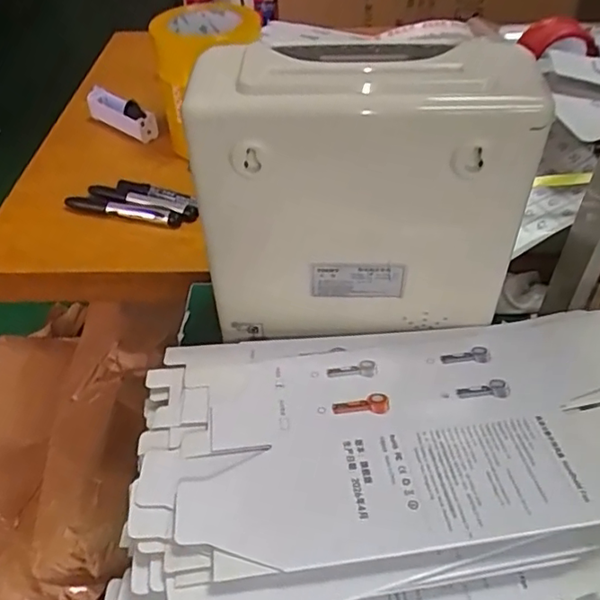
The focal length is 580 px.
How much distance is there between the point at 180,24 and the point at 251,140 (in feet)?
1.40

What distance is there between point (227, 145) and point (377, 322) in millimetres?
157

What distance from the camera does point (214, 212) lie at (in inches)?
13.34

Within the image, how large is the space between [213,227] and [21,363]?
104.3 cm

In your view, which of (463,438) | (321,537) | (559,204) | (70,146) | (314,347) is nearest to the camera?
(321,537)

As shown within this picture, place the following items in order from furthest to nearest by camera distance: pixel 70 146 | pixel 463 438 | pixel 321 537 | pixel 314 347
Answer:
pixel 70 146 → pixel 314 347 → pixel 463 438 → pixel 321 537

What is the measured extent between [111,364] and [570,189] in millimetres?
810

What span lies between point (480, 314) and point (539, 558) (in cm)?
15.4

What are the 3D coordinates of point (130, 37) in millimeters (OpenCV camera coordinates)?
(-277, -431, 958)

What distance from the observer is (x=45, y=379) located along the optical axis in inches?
45.58

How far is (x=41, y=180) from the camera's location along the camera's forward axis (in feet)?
2.14

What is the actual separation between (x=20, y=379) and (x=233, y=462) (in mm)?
1040

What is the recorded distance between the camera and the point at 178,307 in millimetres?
1014

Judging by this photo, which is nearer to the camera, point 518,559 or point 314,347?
point 518,559

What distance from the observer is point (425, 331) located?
0.39m

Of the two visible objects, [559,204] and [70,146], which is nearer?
[559,204]

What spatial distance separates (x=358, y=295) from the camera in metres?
0.38

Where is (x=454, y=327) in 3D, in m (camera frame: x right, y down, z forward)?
(0.103, 0.018, 0.390)

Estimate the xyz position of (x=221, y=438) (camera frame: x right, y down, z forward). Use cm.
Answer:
(-4.3, 7.6, 32.1)

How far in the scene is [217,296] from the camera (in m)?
0.39

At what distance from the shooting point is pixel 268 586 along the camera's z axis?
0.27 metres

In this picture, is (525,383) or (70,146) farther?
(70,146)

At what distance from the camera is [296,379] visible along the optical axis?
0.35 metres
